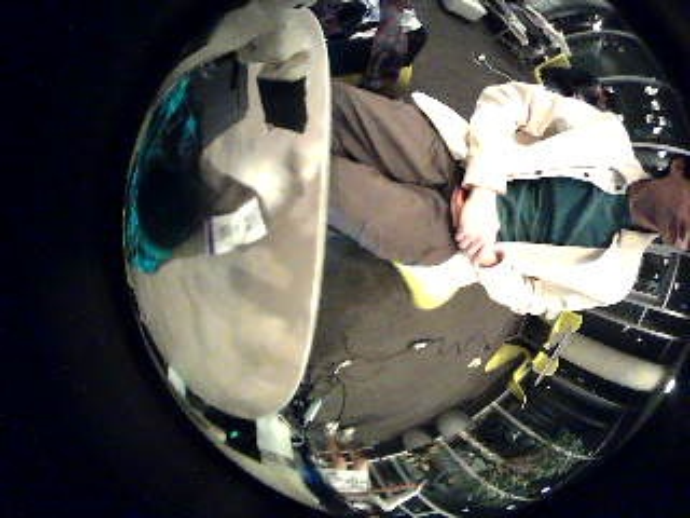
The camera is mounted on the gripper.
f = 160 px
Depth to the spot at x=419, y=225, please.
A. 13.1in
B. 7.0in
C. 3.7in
A
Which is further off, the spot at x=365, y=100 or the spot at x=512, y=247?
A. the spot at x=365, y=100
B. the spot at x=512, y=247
B
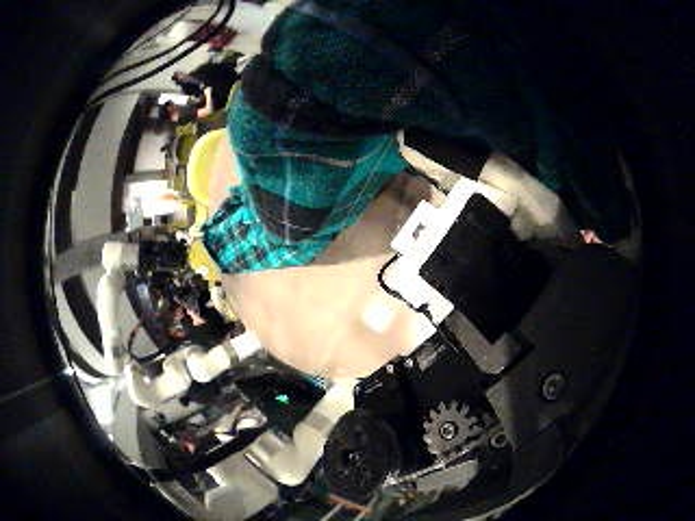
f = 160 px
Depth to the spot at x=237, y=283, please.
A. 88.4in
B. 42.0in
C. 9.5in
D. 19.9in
D
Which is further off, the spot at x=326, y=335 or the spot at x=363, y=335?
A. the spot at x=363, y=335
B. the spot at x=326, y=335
B
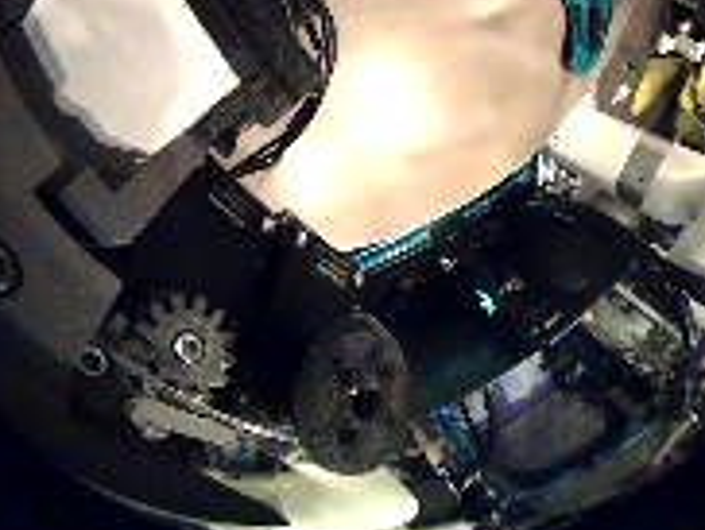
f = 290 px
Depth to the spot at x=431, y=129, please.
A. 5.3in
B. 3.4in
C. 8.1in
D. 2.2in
C
